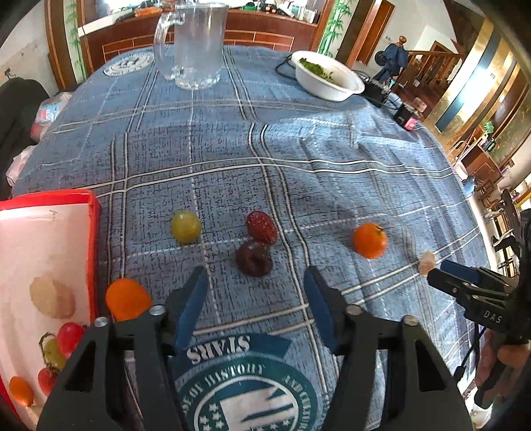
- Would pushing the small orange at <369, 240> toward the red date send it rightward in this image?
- no
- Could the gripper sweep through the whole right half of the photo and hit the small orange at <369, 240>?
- yes
